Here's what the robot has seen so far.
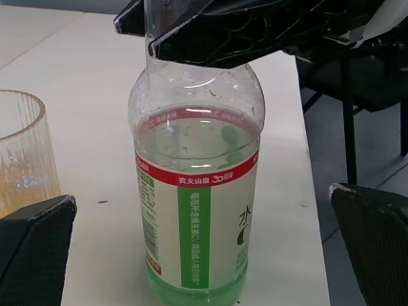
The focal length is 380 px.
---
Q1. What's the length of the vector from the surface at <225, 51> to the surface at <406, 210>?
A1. 7.7 cm.

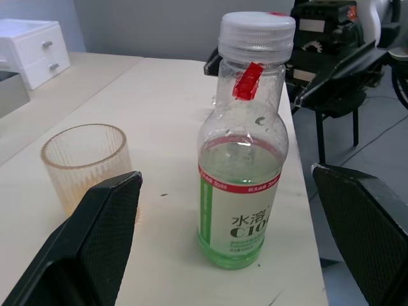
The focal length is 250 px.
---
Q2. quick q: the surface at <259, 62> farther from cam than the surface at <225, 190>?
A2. No.

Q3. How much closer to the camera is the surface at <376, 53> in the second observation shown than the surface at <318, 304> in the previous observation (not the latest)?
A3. 7.3 cm.

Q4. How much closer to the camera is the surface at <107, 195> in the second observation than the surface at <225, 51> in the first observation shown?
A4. 5.9 cm.

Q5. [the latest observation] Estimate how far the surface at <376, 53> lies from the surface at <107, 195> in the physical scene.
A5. 17.8 cm.

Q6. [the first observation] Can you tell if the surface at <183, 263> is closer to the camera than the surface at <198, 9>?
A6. No.

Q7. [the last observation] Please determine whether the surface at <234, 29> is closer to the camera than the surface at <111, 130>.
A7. Yes.

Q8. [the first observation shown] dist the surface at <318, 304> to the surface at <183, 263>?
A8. 9.4 cm.

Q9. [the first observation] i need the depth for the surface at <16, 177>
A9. 20.9 cm.

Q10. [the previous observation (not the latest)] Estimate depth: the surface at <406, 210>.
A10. 7.7 cm.

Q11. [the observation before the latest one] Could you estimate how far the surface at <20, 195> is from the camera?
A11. 21.6 cm.

